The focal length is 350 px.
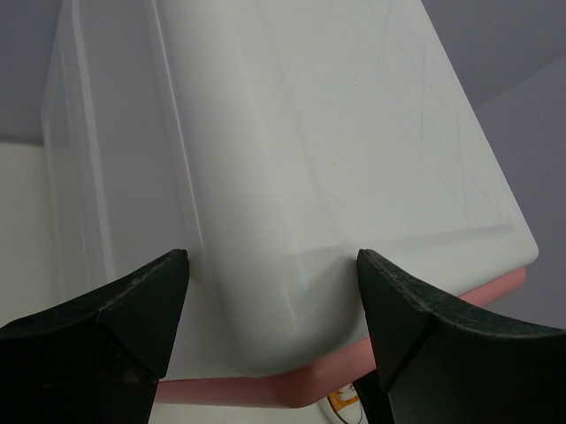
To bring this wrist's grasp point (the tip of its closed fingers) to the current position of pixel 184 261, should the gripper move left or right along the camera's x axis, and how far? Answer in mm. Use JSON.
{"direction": "left", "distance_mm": 35}

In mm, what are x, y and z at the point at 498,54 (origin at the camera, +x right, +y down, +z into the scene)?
(393, -301, 632)

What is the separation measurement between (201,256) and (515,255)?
26.4 centimetres

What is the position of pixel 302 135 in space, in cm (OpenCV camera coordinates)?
(0.8, -4.0, 17.1)

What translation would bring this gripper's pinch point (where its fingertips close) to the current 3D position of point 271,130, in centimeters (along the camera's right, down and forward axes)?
(-0.1, -5.5, 0.7)

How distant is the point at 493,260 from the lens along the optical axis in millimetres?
254

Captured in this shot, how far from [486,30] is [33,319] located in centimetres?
70.1

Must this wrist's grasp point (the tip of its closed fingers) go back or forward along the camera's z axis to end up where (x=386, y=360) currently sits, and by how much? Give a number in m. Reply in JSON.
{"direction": "back", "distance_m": 0.043}

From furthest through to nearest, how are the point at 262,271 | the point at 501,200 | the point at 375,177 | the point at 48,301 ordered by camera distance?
the point at 48,301 → the point at 501,200 → the point at 375,177 → the point at 262,271

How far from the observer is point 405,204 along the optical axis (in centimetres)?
20.6

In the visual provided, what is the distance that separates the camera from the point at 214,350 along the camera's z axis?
144 millimetres

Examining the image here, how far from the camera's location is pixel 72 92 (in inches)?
12.01

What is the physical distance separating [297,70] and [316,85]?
0.01m

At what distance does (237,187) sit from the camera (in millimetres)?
144

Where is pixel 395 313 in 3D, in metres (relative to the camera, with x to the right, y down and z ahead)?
(0.031, 0.027, 0.097)

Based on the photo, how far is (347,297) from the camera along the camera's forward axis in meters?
0.15

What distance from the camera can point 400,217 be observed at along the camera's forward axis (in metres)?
0.20

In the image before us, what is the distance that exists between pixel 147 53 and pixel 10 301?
434mm

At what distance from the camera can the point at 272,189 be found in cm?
14.8

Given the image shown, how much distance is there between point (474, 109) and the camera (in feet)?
2.69

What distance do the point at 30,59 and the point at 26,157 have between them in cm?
18.0

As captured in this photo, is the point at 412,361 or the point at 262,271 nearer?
the point at 412,361

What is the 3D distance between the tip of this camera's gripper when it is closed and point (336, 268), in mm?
29

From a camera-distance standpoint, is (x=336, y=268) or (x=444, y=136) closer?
(x=336, y=268)

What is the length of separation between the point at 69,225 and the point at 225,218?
278 millimetres

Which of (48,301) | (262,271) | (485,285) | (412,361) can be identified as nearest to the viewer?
(412,361)

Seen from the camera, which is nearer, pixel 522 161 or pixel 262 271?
pixel 262 271
